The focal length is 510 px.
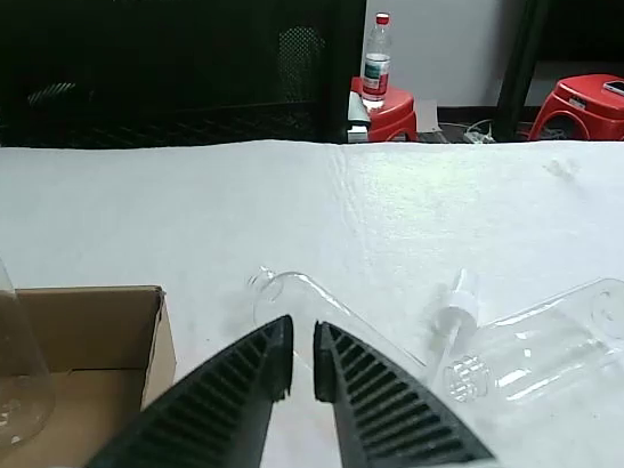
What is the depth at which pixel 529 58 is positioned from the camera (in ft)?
5.825

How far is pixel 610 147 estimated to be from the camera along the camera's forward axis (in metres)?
0.482

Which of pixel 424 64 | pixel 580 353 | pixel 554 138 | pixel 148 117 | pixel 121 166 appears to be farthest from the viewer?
pixel 424 64

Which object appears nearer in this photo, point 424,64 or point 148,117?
point 148,117

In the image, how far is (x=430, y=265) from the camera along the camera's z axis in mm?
337

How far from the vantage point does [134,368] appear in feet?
0.845

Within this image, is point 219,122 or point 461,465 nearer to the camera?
point 461,465

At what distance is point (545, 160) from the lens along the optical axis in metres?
0.458

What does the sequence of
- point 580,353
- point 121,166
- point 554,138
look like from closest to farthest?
1. point 580,353
2. point 121,166
3. point 554,138

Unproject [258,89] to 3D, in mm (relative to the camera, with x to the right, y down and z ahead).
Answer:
(-67, -182, 659)

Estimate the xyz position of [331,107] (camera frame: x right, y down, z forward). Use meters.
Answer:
(0.025, -0.161, 0.662)

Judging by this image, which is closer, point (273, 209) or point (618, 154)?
point (273, 209)

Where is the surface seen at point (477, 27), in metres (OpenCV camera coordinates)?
(0.599, -0.745, 1.868)

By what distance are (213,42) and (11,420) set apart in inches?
20.11

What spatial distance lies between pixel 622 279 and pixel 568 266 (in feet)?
0.110

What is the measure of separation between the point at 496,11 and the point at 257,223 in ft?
5.938

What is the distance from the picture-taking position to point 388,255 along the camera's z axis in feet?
1.129

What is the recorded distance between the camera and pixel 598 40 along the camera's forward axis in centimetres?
174.4

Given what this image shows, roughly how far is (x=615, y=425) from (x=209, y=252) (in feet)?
0.820

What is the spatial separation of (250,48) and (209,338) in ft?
1.474

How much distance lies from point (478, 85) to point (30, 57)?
172.3 cm

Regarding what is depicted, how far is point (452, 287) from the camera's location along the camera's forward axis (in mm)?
320

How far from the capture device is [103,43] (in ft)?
2.035
